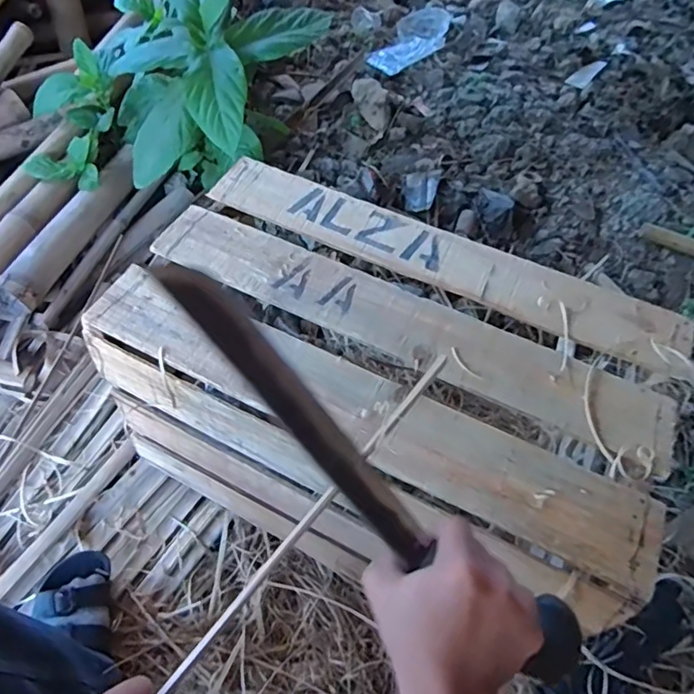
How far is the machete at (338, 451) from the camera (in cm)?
38.1
